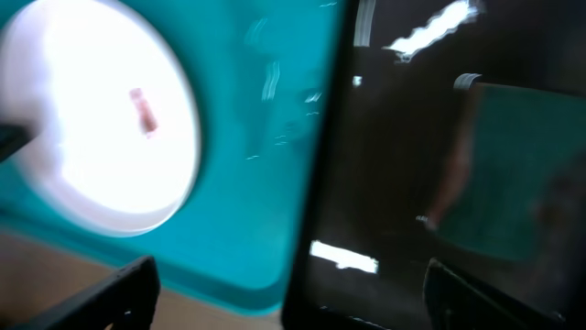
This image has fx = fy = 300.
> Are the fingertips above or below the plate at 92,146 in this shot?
below
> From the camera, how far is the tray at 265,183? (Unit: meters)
0.226 m
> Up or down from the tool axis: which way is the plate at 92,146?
down
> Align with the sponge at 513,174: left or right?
right
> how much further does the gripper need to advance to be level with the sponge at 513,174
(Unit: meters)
0.073 m
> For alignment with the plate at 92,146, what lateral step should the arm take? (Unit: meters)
left 0.174 m
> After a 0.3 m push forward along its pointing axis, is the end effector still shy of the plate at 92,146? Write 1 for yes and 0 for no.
0
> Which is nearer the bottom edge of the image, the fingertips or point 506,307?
point 506,307
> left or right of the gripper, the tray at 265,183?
left
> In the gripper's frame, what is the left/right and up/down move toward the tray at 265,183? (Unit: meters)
left 0.019 m, down 0.036 m
